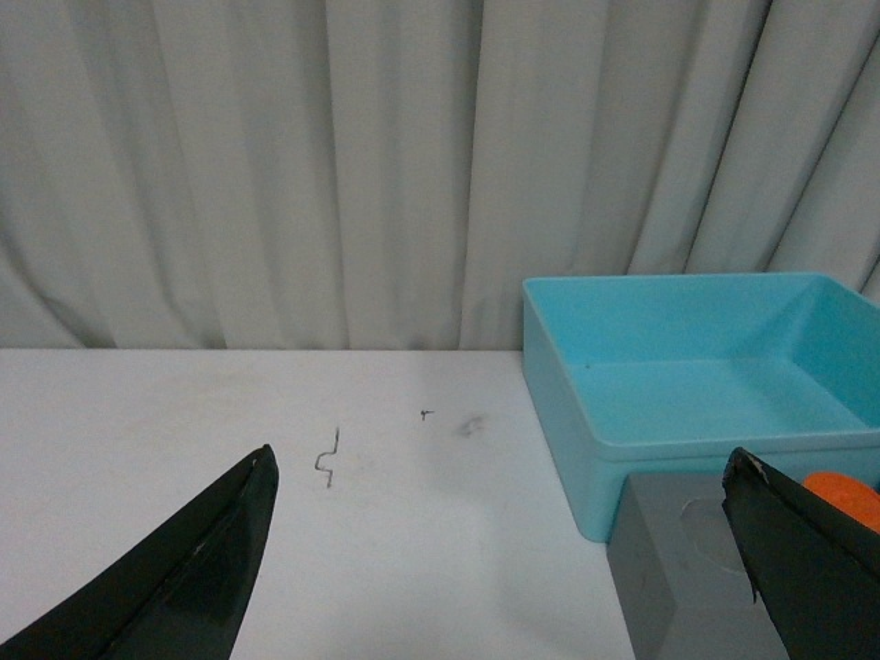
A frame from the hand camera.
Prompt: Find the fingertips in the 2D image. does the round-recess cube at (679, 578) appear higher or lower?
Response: The round-recess cube at (679, 578) is lower in the 2D image.

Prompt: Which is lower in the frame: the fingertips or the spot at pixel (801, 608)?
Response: The spot at pixel (801, 608) is lower in the frame.

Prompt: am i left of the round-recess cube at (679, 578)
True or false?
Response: true

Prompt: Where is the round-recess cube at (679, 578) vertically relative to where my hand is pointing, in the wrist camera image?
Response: Target offset 176 millimetres down.

